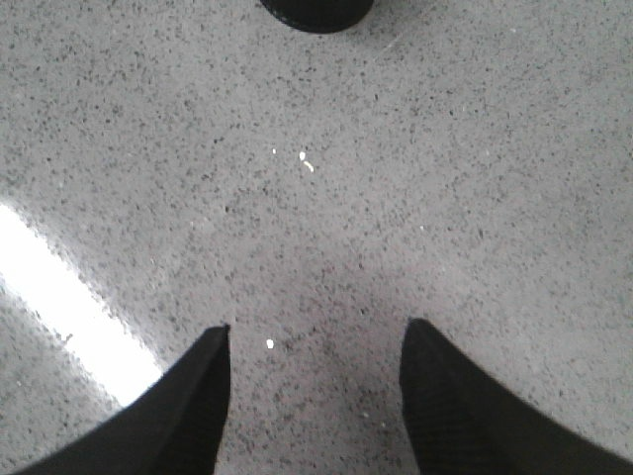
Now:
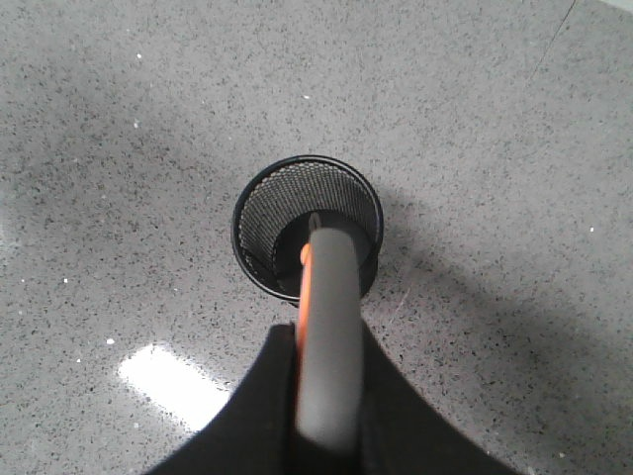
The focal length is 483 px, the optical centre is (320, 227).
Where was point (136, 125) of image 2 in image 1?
out of view
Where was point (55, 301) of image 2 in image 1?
out of view
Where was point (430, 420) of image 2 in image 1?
on the gripper
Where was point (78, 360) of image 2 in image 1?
out of view
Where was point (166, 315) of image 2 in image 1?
out of view
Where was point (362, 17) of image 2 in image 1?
out of view
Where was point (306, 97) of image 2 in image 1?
out of view
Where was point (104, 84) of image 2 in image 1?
out of view
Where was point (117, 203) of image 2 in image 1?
out of view
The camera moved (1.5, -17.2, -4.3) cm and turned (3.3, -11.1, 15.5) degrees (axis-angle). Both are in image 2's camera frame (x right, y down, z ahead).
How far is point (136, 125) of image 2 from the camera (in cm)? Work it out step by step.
Match in image 1: out of view, so can't triangulate
Depth ~ 42.1 cm
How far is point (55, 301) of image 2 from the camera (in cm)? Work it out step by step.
Match in image 1: out of view, so can't triangulate
Depth ~ 38.2 cm
